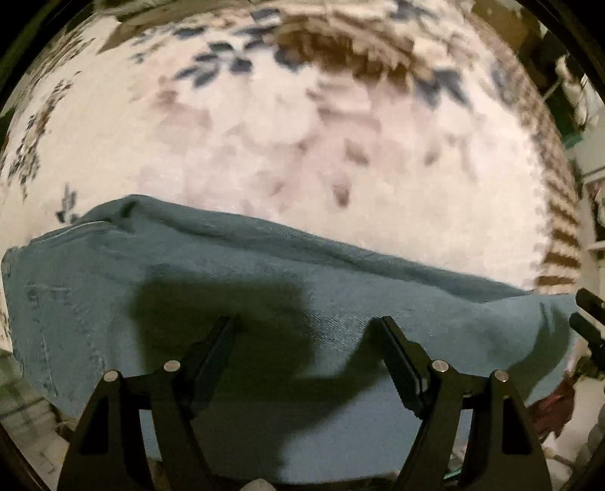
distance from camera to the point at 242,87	5.3 inches
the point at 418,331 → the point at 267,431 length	4.4 inches
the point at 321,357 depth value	4.7 inches
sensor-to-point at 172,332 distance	4.5 inches
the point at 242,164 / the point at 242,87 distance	2.8 inches
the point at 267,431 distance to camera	4.4 inches
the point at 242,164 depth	5.4 inches
